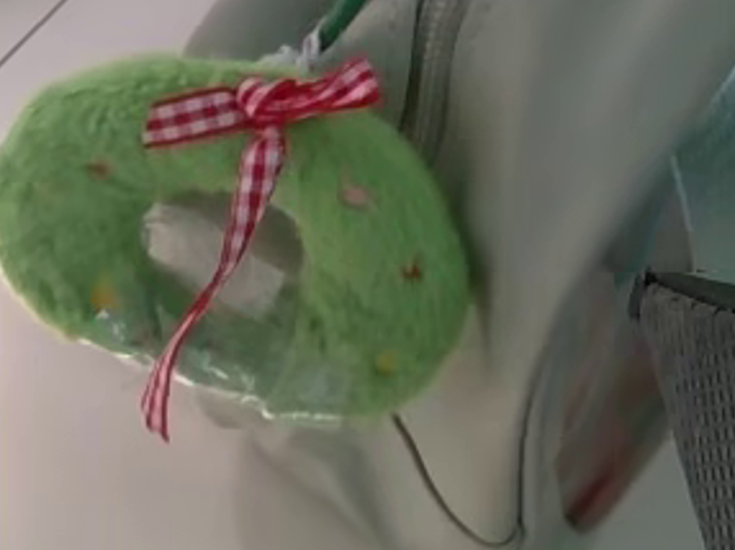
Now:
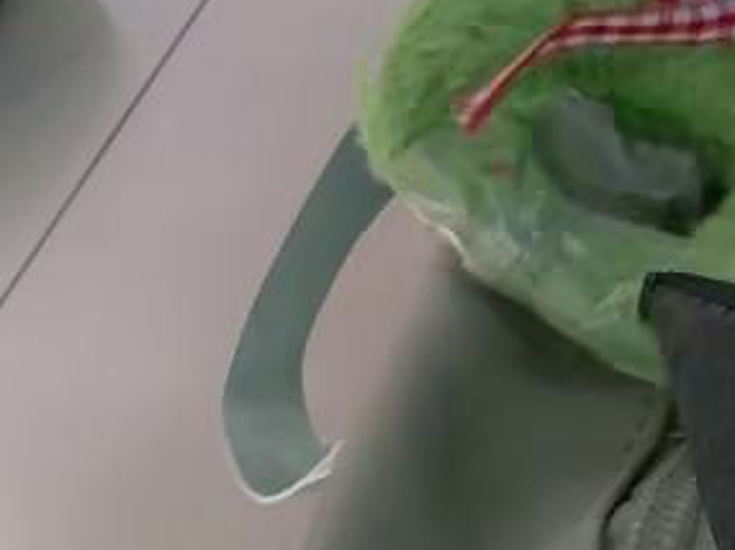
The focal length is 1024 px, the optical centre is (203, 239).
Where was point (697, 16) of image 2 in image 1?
moved
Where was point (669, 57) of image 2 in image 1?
moved
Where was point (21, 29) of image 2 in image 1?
out of view
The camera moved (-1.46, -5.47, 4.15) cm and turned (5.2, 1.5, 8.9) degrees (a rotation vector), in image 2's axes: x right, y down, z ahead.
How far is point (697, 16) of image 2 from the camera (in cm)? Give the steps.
Match in image 1: it moved, so can't triangulate
Depth by eye: about 14.0 cm
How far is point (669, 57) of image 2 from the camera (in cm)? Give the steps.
Match in image 1: it moved, so can't triangulate
Depth by eye: about 14.1 cm
